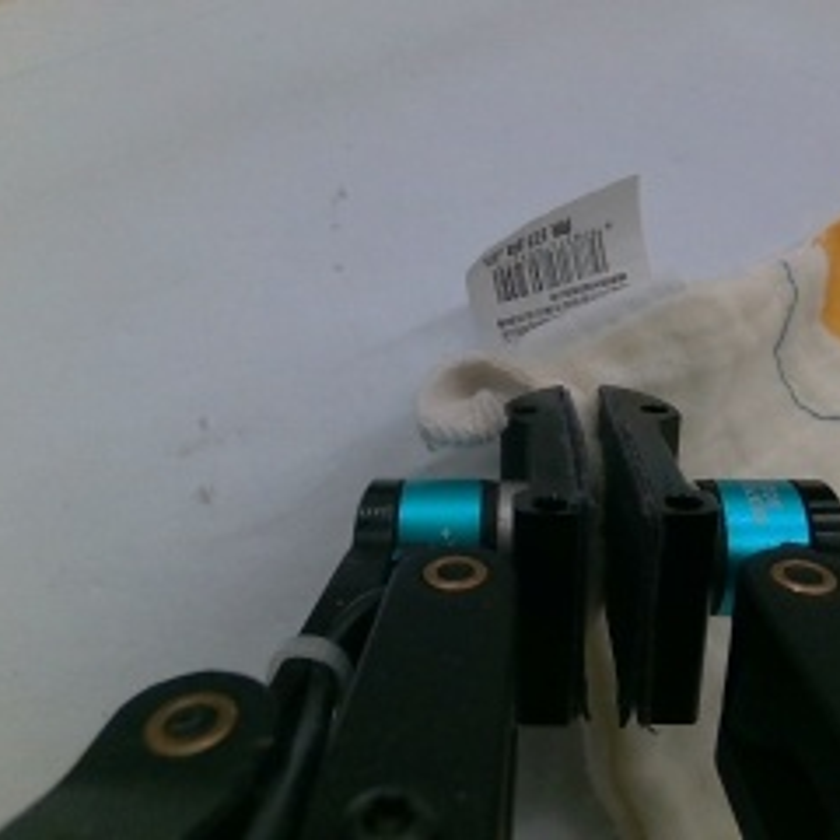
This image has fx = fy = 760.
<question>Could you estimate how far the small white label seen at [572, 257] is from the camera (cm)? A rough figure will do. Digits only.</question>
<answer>11</answer>
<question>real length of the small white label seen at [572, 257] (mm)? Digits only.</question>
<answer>29</answer>
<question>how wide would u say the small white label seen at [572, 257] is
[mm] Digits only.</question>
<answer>14</answer>
